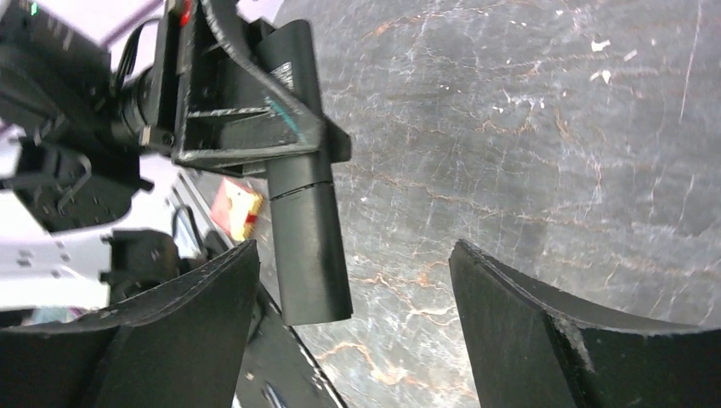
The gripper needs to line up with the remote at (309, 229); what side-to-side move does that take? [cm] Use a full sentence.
The left/right gap between the gripper fingers and the remote at (309, 229) measures 2.1 cm to the left.
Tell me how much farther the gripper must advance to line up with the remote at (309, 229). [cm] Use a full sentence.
The approach-axis offset between the TCP and the remote at (309, 229) is 1.7 cm.
